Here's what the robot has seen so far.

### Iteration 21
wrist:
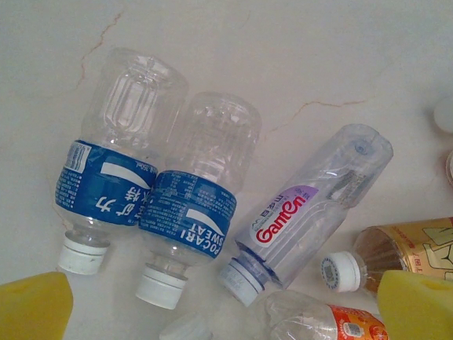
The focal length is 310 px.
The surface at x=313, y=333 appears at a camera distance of 21 cm.

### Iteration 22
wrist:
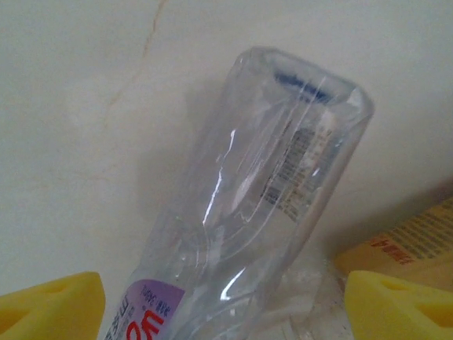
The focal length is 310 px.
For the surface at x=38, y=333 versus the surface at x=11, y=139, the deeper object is the surface at x=11, y=139.
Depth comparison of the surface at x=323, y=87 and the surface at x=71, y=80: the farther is the surface at x=71, y=80.

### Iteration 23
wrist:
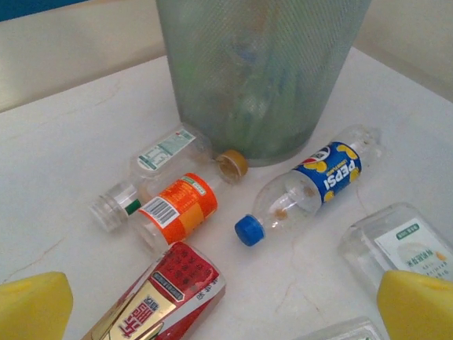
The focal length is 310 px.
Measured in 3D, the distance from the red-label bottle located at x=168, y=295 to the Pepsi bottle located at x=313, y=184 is 19 cm.
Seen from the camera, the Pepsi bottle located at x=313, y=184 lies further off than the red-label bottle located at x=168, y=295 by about 9 cm.
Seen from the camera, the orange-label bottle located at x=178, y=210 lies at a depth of 32 cm.

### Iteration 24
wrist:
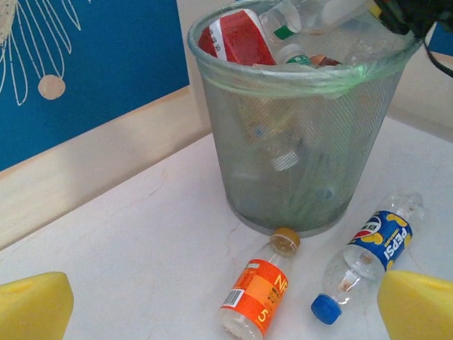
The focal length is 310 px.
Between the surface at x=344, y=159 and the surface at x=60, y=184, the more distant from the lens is the surface at x=60, y=184.

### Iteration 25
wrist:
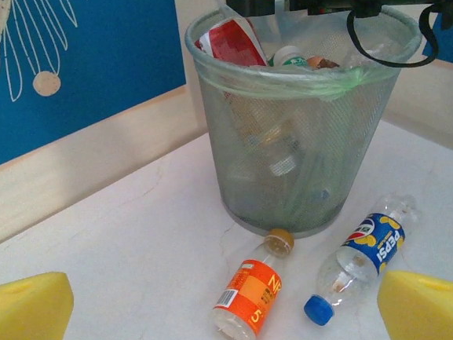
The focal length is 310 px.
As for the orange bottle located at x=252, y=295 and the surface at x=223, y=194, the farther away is the surface at x=223, y=194.
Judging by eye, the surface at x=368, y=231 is 41 cm from the camera.
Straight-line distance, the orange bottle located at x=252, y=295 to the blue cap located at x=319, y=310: 8 cm.

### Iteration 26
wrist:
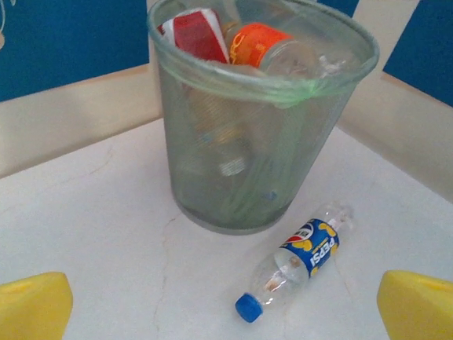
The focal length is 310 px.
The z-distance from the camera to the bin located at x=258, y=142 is 32 cm.
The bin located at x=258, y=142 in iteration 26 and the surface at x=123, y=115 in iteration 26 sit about 37 cm from each other.
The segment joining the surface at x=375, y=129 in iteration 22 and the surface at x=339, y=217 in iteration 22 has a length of 5 cm.
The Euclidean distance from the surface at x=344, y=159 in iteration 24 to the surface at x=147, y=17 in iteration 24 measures 36 cm.
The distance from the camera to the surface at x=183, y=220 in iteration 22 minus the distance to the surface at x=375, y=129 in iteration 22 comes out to -4 cm.
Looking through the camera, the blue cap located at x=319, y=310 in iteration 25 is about 35 cm away.
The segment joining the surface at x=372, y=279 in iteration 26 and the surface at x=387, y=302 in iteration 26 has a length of 42 cm.
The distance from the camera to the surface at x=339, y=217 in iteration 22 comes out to 15 cm.
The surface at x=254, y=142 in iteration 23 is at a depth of 40 cm.
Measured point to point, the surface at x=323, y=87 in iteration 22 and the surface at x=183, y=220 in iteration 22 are 6 cm apart.
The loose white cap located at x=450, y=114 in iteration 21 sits 31 cm from the camera.
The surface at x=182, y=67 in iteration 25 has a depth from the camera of 56 cm.
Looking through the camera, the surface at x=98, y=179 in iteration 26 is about 52 cm away.
